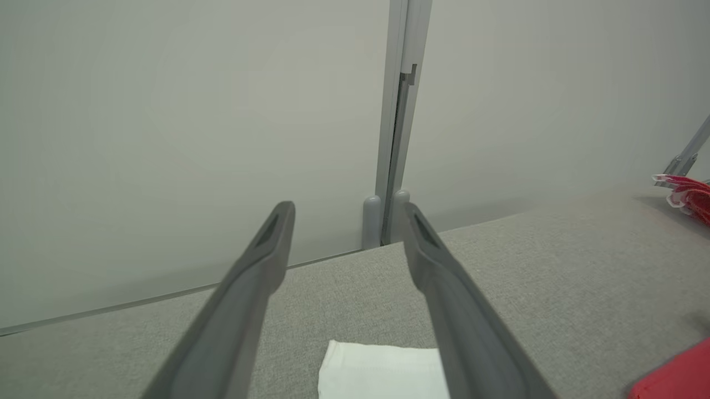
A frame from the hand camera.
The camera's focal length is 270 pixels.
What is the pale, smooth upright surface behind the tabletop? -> It is a plain pale wall or panel.
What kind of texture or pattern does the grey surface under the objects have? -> It has a fine, speckled, fabric-like texture.
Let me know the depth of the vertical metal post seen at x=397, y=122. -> Approx. 20.3 inches.
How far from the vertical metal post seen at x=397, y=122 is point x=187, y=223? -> Approx. 17.3 inches.
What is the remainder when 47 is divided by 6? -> The remainder is 5.
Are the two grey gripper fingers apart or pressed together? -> The two grey gripper fingers are apart.
